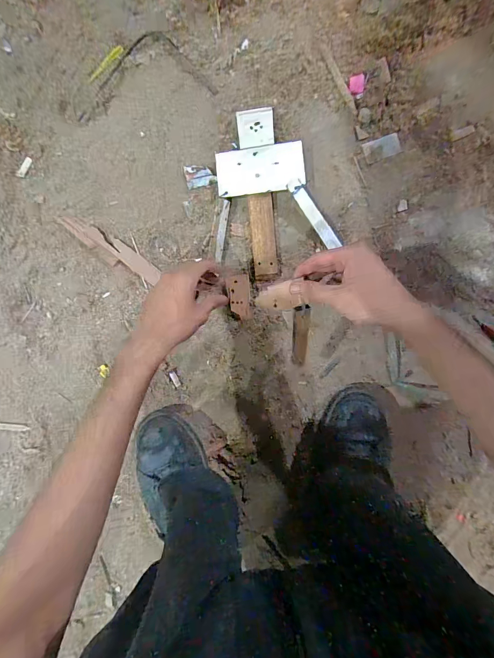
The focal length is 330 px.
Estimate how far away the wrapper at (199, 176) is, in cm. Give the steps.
Edge pixels: (184, 177), (216, 177)
Actual span: about 4.7 cm
Apparent span = 216 - 184 = 32 px
Depth = focal length * actual span / apparent span = 330 * 4.7 / 32 = 48.5 cm
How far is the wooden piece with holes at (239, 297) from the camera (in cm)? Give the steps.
Edge pixels: (236, 274), (243, 320)
Actual span: about 7.1 cm
Apparent span = sqrt((243 - 236)^2 + (320 - 274)^2) = 47 px
Depth = focal length * actual span / apparent span = 330 * 7.1 / 47 = 49.9 cm
